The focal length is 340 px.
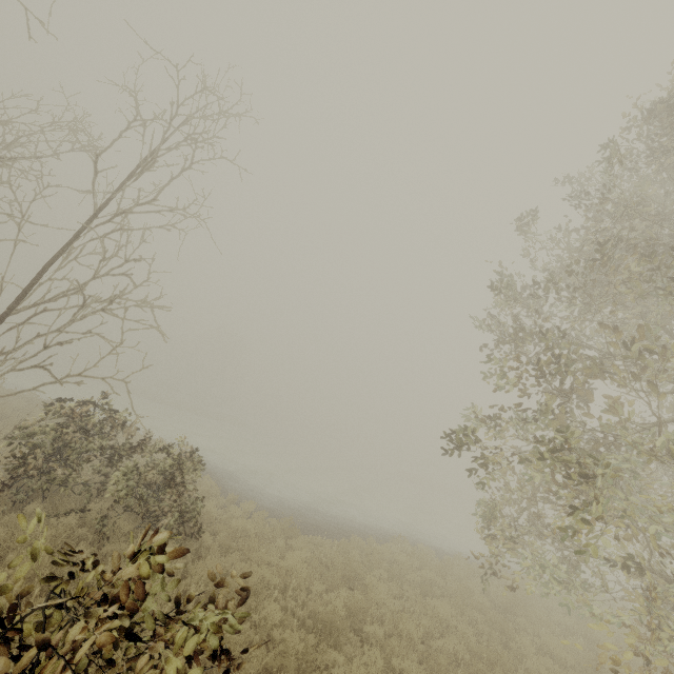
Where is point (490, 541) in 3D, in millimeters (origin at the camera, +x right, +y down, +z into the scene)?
(4085, 5461, 8984)

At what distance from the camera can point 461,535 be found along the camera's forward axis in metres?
23.8

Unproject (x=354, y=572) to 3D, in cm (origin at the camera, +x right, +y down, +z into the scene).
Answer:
(47, 640, 916)

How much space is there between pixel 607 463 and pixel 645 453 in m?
0.47

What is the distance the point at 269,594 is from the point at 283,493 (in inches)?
463

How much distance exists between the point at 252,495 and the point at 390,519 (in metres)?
9.62

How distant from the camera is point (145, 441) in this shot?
8.48m

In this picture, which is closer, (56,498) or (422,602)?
(56,498)

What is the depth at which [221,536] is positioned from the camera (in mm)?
8914

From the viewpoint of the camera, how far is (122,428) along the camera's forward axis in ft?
28.7

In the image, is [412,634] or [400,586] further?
[400,586]

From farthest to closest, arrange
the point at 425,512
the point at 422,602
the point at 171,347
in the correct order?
the point at 171,347, the point at 425,512, the point at 422,602

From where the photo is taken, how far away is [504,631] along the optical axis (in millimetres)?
8578

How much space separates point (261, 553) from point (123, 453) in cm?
423

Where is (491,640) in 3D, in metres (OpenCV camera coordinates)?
(3.72, 7.33, 8.13)

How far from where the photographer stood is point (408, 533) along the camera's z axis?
60.1 ft

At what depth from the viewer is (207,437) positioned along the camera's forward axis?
3266 cm

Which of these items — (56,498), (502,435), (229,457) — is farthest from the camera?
(229,457)

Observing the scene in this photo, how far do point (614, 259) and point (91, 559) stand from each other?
8.61 metres

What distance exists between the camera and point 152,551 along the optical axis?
6.17 feet

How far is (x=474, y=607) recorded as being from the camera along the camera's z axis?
31.3 feet

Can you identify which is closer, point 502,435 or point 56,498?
point 502,435
